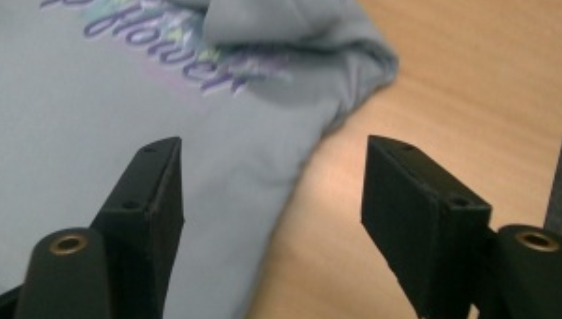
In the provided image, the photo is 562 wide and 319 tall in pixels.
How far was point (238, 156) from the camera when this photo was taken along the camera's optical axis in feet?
0.707

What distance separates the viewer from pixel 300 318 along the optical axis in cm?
18.9

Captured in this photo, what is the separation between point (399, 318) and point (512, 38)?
195mm

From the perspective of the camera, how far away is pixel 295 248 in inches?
7.95

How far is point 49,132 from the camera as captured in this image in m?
0.209

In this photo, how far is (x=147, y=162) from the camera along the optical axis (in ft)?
0.286

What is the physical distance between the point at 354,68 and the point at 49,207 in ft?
0.611

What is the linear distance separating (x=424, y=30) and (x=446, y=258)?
0.748 ft

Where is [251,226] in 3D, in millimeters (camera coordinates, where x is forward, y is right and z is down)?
(201, -15, 32)

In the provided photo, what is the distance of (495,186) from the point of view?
229mm

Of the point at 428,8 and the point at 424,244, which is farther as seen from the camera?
the point at 428,8

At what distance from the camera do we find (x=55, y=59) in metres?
0.229

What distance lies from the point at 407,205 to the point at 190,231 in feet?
0.437

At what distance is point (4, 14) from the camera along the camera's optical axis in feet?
0.785

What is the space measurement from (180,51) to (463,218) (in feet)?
0.672

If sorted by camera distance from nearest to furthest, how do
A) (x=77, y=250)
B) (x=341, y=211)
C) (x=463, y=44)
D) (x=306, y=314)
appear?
(x=77, y=250)
(x=306, y=314)
(x=341, y=211)
(x=463, y=44)

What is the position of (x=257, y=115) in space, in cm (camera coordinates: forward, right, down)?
(22.6, -1.3, -2.5)

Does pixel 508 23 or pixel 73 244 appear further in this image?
pixel 508 23

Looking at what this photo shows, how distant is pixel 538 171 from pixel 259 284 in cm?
16.4

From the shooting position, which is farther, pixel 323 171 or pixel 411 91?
pixel 411 91

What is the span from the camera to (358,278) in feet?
0.656

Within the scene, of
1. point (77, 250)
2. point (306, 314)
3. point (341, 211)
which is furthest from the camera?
point (341, 211)

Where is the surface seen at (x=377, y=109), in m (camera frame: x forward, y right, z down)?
(0.241, 0.055, -0.029)
